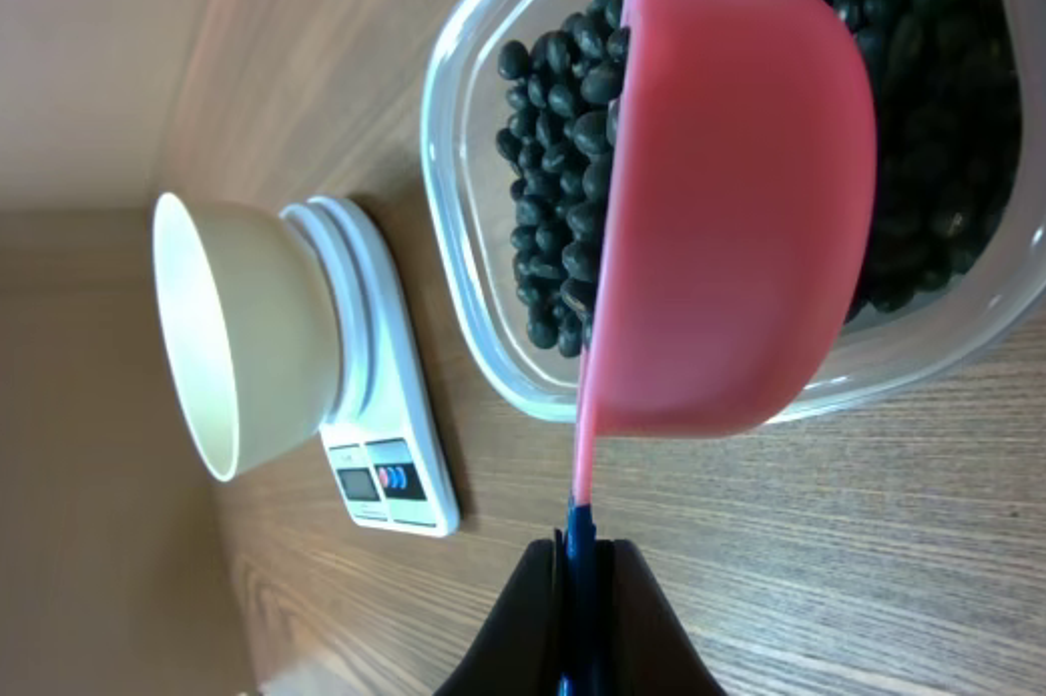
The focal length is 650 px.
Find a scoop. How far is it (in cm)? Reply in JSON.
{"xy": [745, 153], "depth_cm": 8.1}
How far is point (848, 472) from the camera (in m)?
0.192
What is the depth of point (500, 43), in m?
0.177
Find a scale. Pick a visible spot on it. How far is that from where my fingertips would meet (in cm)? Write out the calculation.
Where the fingertips would meet: at (584, 572), depth ~ 9.5 cm
Scale: at (388, 468), depth ~ 39.9 cm
Forward = object depth - fingertip depth = 39.9 - 9.5 = 30.4 cm
Right of the fingertips ~ -12.1 cm
Down from the fingertips ~ 4.8 cm
Straight-line distance = sqrt(forward**2 + right**2 + down**2) = sqrt(30.4**2 + (-12.1)**2 + 4.8**2) = 33.1 cm
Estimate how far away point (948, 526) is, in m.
0.173
